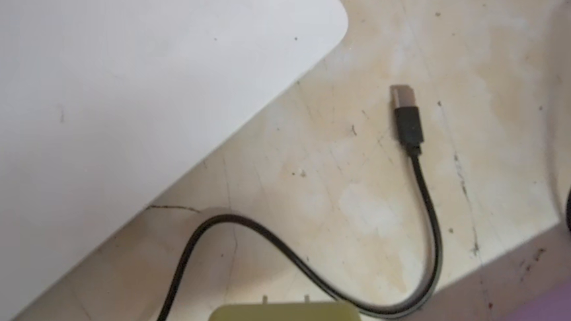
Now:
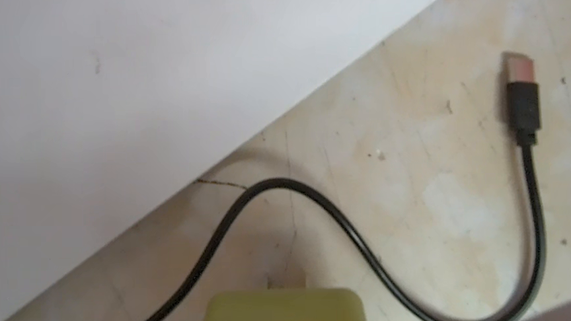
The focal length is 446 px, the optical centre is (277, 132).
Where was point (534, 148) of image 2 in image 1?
[420, 158]
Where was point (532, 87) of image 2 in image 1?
[414, 110]
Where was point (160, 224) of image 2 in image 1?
[121, 246]
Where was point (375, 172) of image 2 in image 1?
[299, 187]
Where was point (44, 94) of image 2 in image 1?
[17, 142]
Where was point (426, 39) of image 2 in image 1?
[332, 77]
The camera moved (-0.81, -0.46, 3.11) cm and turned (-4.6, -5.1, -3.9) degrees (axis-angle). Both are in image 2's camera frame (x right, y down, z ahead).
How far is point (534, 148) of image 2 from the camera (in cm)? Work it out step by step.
Match in image 1: (420, 158)
Lens distortion: small
With the camera's turn undone = (420, 158) rotated by (4.6, 5.1, 3.9) degrees = (464, 134)
Shift in x = 464 - 534 = -70 px
Pixels from centre = 464 - 277 = 187 px
Depth = (focal length × move right - pixels from centre × move ahead) / shift = (446 × (-0.81) - 187 × 3.11) / (-70) = (-361.26 - 581.57) / (-70) = -942.83 / (-70) = 13.5 cm
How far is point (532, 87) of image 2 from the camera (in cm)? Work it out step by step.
Match in image 1: (414, 110)
Lens distortion: small
With the camera's turn undone = (414, 110) rotated by (4.6, 5.1, 3.9) degrees = (462, 84)
Shift in x = 462 - 532 = -70 px
Pixels from centre = 462 - 277 = 185 px
Depth = (focal length × move right - pixels from centre × move ahead) / shift = (446 × (-0.81) - 185 × 3.11) / (-70) = (-361.26 - 575.35) / (-70) = -936.61 / (-70) = 13.4 cm
